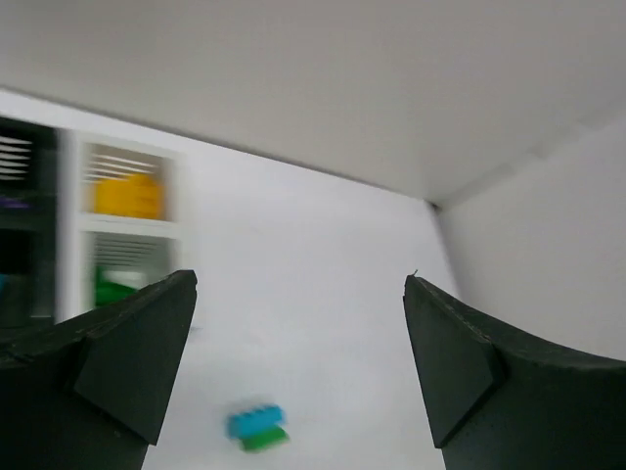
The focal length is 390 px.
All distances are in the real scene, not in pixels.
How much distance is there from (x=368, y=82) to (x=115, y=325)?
52.7 cm

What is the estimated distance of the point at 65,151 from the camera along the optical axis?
330 mm

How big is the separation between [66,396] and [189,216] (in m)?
0.474

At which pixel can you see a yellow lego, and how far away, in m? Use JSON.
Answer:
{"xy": [129, 195], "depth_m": 0.397}

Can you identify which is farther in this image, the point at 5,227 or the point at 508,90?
the point at 508,90

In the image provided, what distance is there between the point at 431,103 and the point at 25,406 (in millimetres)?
641

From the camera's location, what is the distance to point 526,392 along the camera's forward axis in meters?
0.062

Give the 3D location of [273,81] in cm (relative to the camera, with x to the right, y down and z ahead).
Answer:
(-5.3, -20.9, 51.2)

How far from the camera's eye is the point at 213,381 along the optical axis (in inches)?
18.14

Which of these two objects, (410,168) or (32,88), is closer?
(32,88)

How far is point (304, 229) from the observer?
655 millimetres

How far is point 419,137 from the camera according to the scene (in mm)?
693

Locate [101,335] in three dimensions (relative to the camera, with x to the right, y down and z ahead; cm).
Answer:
(-4.7, 2.2, 8.5)

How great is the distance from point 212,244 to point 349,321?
260 millimetres

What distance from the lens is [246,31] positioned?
0.435 metres

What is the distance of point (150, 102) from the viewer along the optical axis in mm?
508

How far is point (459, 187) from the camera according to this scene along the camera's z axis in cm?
91.6

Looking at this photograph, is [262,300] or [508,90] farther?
[508,90]
